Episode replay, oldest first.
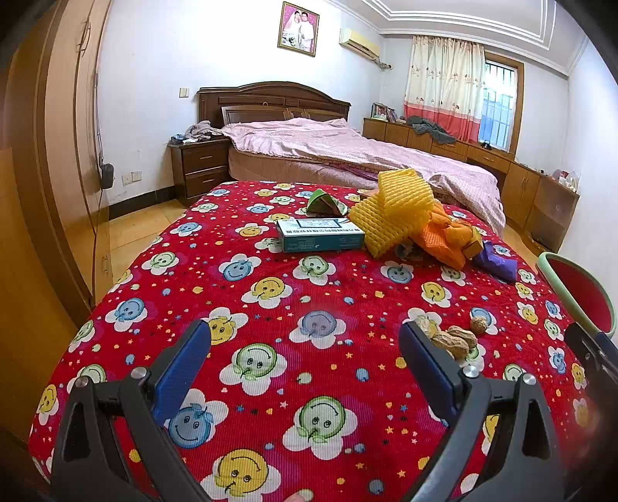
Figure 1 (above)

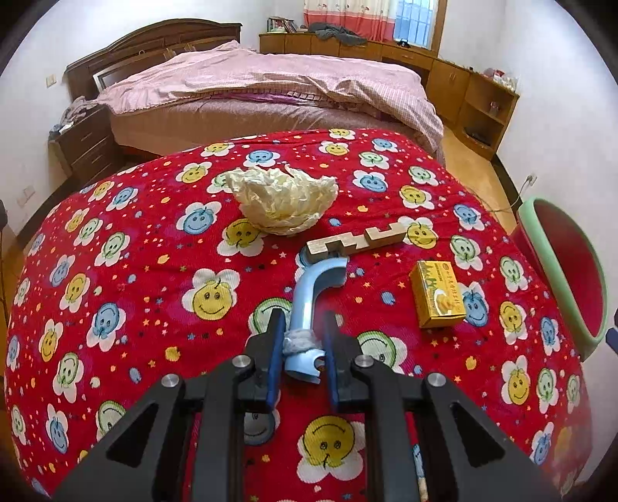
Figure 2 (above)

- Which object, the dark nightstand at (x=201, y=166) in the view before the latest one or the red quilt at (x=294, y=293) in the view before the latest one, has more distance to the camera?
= dark nightstand
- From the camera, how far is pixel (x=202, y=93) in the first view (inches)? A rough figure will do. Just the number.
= 61
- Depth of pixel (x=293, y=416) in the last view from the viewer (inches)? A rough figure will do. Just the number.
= 4
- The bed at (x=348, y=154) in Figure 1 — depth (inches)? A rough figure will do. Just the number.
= 46
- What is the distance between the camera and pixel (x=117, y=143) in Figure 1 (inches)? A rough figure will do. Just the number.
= 50
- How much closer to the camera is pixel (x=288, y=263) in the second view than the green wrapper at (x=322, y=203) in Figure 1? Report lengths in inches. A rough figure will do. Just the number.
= 7
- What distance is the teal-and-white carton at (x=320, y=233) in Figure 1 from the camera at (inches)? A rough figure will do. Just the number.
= 10
